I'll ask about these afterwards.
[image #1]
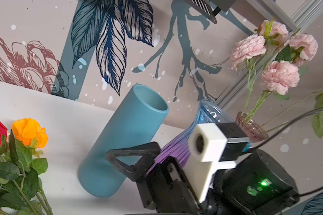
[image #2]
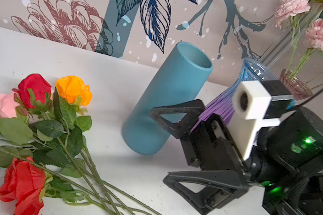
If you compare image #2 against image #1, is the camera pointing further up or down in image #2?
down
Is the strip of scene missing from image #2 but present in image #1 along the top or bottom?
top
